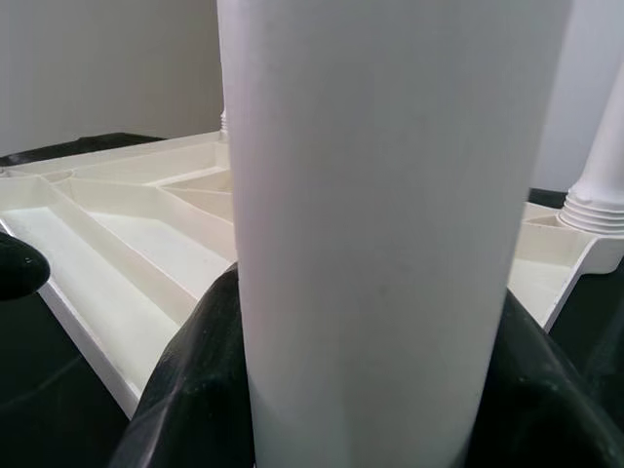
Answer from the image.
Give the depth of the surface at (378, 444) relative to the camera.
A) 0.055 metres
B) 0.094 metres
A
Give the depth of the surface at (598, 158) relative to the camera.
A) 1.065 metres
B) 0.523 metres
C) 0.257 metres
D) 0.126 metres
C
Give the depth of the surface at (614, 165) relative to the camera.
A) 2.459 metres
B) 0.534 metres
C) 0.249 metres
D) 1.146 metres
C
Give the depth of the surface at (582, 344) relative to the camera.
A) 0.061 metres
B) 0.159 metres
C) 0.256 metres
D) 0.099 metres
C
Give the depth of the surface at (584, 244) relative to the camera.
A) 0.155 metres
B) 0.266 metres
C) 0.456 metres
B
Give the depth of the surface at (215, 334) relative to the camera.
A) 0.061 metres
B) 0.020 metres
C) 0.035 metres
A
